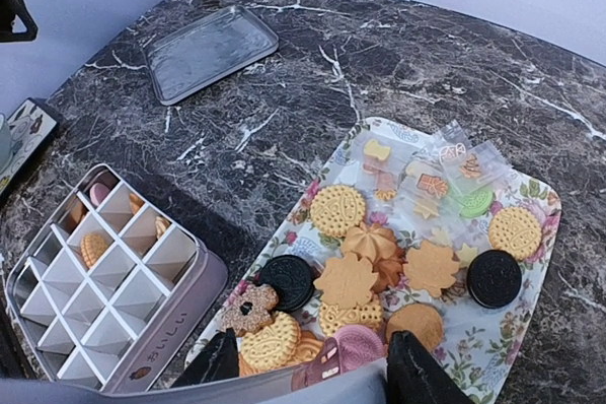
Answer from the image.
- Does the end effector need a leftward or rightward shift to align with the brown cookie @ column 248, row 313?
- left
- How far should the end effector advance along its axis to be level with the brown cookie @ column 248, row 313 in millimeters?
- 105 millimeters
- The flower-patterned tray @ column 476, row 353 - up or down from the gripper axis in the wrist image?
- down
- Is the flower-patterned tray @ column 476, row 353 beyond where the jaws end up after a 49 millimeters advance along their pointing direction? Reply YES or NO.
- YES
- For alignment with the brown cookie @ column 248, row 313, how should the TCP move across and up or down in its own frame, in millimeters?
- left by 49 millimeters, down by 111 millimeters
